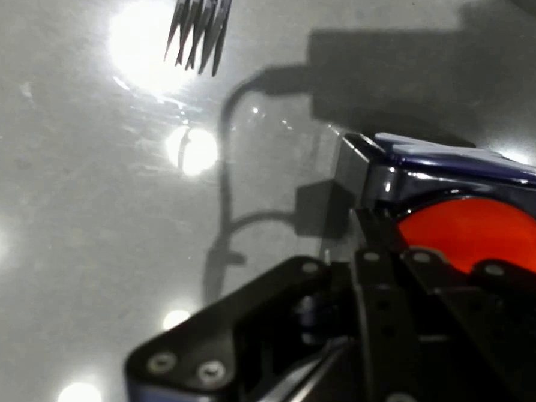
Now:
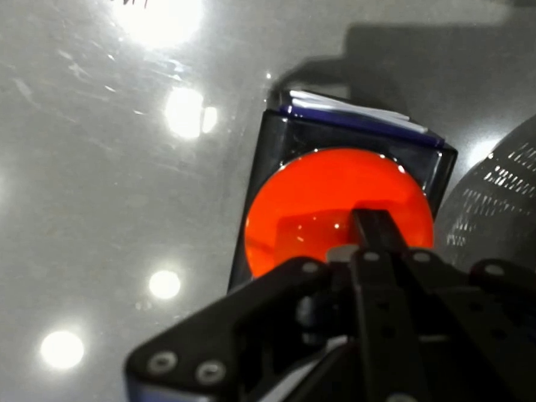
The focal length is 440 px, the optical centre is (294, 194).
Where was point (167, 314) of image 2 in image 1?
hidden
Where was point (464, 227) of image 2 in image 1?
out of view
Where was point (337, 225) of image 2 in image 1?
hidden
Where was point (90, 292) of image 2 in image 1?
hidden
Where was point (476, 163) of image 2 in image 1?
out of view
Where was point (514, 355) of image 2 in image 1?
on the gripper
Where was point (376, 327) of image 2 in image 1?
on the gripper
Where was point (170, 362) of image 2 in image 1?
on the gripper
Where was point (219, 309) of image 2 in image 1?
on the gripper
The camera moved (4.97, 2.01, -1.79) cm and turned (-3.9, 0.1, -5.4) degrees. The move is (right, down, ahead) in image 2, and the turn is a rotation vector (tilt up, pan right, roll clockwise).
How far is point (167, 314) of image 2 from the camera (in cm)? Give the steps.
In image 1: hidden, so can't triangulate
Depth by eye ≈ 32.0 cm
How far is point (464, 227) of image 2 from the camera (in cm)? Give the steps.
In image 1: out of view, so can't triangulate
Depth by eye ≈ 30.4 cm
